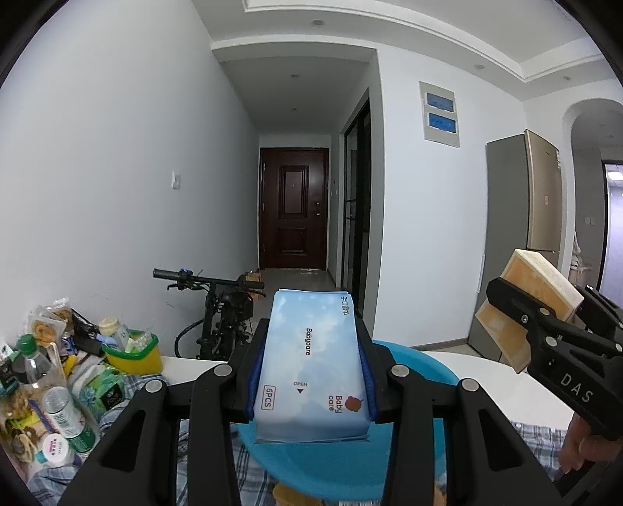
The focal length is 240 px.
(1) what depth is pixel [383, 113] at
Answer in m. Return JSON.
Solution: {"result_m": 1.35}
(2) closer one? pixel [516, 280] / pixel [493, 151]
Return JSON.
Solution: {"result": "pixel [516, 280]"}
(3) Estimate depth: pixel [365, 229]. Answer in m. Return JSON.
Solution: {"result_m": 2.32}
(4) Estimate the real-world distance between pixel [516, 280] and pixel [365, 229]. Answer in m. Return JSON.
Solution: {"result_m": 2.27}
(5) Please give distance of pixel [493, 151] from pixel [383, 113]. Answer in m. Return JSON.
Solution: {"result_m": 0.95}
(6) Measure how far pixel [169, 199] and pixel [458, 371] are from each other. Answer in m. Return JSON.
Solution: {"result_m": 1.44}
(7) Need depth of pixel [396, 330] from the camera. Answer in m. Return JSON.
Solution: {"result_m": 1.70}
(8) From the camera, how far is pixel [169, 199]? Answer in m. Return JSON.
Solution: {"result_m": 1.11}
